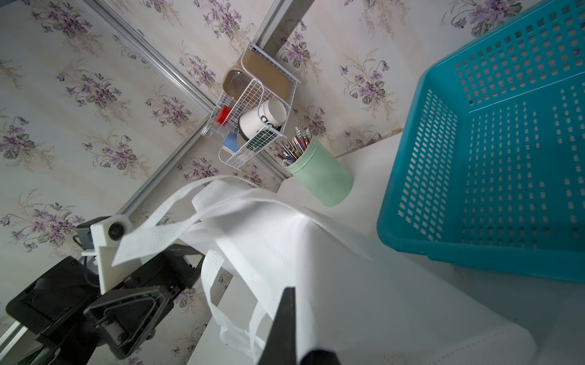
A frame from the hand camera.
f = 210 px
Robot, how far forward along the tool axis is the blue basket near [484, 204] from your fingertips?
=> 0.172 m.
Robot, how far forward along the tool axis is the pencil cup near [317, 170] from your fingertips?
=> 0.376 m.
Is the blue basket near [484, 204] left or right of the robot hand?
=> Right.
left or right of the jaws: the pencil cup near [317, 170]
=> Right.
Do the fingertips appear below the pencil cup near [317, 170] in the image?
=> Yes.
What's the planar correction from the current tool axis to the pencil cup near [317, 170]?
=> 0.051 m right, then 0.104 m down.
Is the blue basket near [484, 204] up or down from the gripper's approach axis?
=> Down.
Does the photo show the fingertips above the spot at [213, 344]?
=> Yes.
